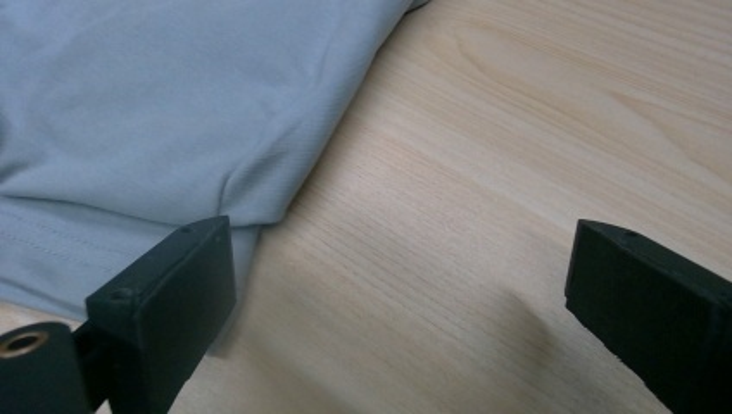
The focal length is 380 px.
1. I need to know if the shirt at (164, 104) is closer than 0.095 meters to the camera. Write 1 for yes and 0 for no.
0
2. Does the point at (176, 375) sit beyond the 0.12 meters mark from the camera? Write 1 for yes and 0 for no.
0
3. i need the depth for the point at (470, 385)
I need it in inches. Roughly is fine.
4 inches
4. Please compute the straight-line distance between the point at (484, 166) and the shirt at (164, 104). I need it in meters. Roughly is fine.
0.11 meters
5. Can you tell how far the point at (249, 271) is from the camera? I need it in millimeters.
114 millimeters
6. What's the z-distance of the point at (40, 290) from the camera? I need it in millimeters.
107 millimeters
